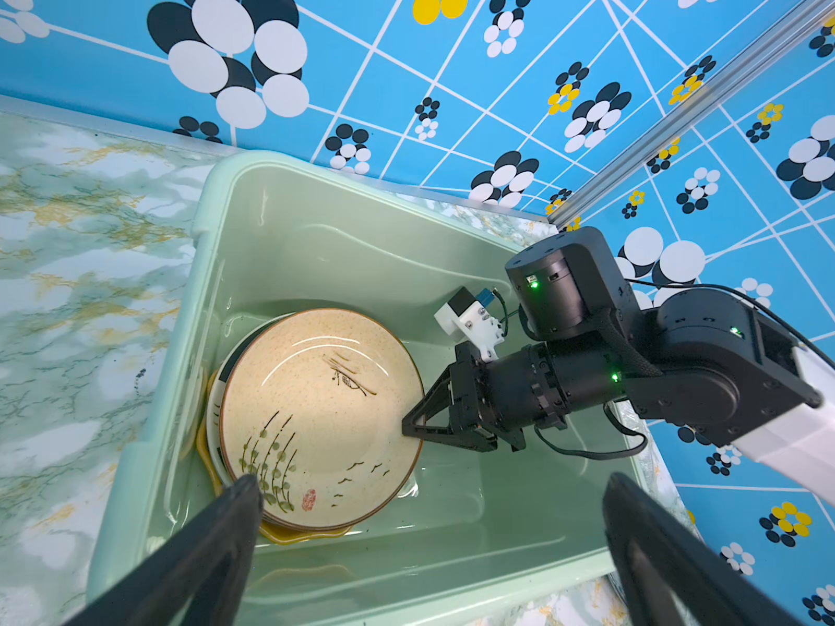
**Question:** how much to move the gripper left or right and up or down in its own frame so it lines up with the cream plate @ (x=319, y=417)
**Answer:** 10.0 centimetres left; 15.7 centimetres down.

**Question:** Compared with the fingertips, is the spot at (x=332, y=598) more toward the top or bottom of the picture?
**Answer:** Bottom.

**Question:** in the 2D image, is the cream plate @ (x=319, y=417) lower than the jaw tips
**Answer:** No.

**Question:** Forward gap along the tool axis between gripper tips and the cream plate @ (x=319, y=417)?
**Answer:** Approx. 18.3 centimetres.

